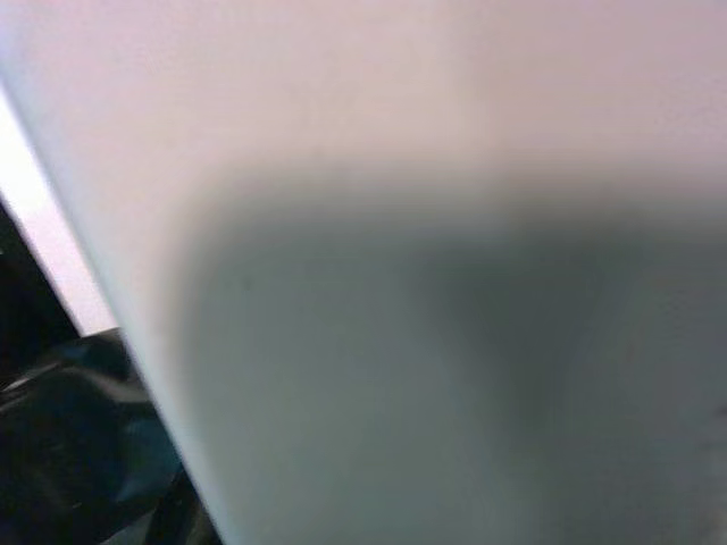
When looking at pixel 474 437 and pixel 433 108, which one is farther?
pixel 474 437

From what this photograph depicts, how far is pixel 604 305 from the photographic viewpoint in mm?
41

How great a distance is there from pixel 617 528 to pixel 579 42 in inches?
1.97

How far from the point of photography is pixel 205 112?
4.0 cm

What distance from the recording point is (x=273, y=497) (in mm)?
92

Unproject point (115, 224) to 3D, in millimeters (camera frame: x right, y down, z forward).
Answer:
(-27, -5, 48)

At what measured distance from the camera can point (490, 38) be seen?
3.5 cm

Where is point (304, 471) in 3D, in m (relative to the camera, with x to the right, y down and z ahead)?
(-0.009, 0.027, 0.061)

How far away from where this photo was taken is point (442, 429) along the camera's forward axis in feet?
0.261

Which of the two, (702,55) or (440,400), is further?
(440,400)

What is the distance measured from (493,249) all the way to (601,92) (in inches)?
1.68

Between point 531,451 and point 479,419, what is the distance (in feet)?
0.048

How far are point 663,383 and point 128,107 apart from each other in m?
0.061

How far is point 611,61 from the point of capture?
0.065 meters

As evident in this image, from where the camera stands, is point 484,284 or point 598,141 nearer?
point 484,284

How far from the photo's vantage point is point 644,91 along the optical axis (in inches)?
2.59

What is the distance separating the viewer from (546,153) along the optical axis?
0.231 feet

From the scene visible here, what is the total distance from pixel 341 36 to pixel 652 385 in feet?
0.144

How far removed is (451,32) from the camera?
3.4cm

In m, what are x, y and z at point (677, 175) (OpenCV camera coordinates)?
(0.046, -0.014, 0.069)

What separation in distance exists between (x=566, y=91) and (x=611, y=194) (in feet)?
0.058
